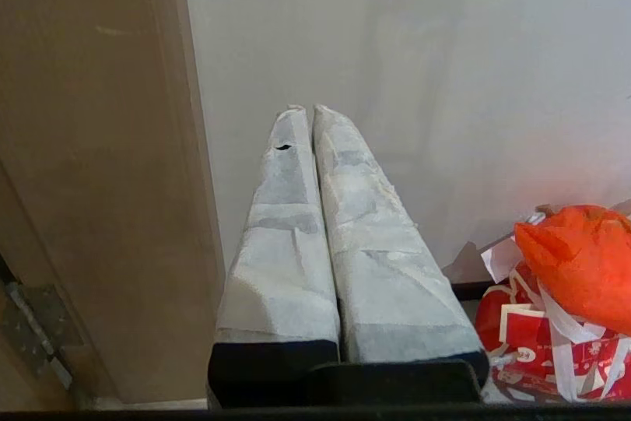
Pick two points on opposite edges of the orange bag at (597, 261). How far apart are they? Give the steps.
Actual size ≈ 19.0 cm
Edge pixels: (584, 205), (613, 329)
Size in pixels = √((613 - 584)² + (329 - 205)²) = 127 px
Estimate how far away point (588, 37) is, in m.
0.630
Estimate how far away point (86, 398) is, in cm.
82.6
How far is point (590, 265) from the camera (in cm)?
68.0
